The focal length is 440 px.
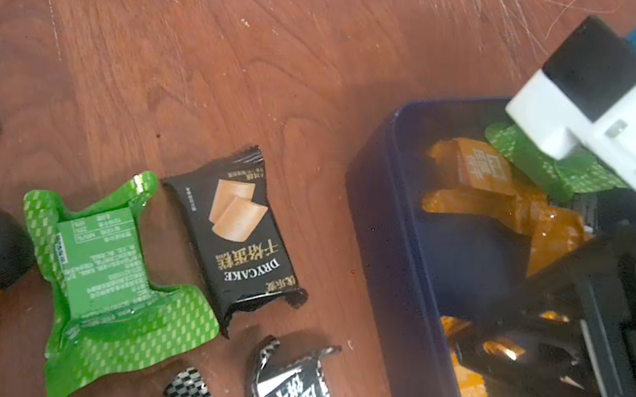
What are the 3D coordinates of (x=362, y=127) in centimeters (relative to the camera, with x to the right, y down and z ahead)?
(2.9, -4.1, 28.2)

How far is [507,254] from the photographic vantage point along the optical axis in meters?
0.278

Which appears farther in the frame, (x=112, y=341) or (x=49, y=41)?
(x=49, y=41)

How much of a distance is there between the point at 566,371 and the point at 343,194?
5.53 inches

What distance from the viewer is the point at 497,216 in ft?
0.927

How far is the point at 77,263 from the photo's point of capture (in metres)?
0.194

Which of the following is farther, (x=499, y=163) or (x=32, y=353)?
(x=499, y=163)

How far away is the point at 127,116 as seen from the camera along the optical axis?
0.243 metres

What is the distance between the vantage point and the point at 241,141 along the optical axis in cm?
25.7

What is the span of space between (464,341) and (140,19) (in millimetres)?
247

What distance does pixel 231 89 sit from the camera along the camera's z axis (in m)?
0.266

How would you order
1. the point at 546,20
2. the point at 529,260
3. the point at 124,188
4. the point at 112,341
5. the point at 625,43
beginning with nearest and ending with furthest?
the point at 625,43 → the point at 112,341 → the point at 124,188 → the point at 529,260 → the point at 546,20

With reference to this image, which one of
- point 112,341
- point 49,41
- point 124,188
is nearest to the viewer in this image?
point 112,341

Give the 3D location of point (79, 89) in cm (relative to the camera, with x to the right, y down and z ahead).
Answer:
(-12.4, -5.3, 24.1)

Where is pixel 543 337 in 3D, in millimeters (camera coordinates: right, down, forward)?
(100, 58, 189)

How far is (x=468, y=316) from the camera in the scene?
25.5cm

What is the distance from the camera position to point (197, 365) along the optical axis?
0.210m

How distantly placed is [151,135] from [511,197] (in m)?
0.213

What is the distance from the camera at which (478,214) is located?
0.282 meters

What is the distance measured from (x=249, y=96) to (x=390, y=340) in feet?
0.505

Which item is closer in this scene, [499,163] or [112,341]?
[112,341]

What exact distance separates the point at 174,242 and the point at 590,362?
0.192m

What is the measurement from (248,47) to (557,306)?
0.217 metres
